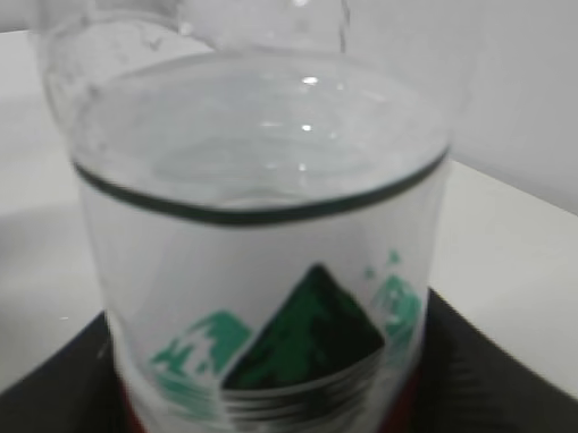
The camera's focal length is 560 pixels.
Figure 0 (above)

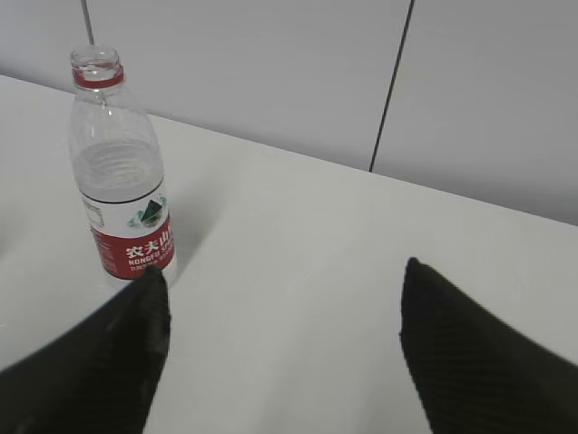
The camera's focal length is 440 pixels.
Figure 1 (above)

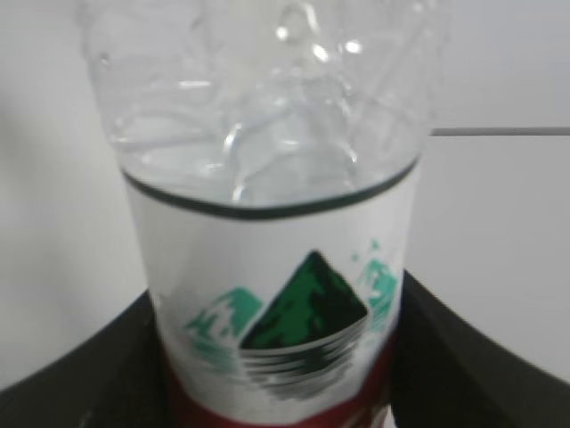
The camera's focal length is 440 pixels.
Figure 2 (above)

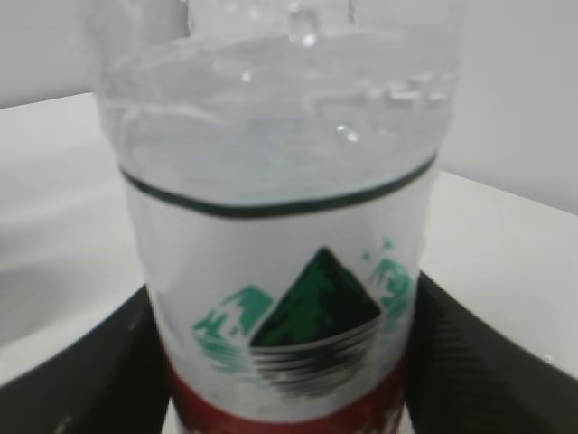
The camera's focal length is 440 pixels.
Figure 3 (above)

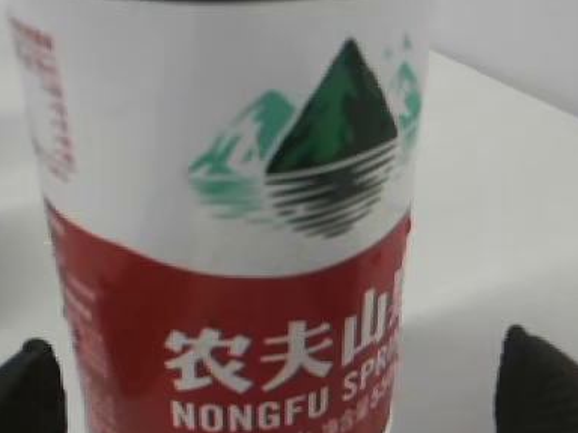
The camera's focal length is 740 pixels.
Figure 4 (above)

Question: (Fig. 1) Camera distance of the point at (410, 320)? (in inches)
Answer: 4.5

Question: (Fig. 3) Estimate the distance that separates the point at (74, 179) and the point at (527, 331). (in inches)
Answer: 14.2

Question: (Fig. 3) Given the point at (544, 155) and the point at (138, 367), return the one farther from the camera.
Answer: point at (544, 155)

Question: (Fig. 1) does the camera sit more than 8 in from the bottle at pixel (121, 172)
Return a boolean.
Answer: true

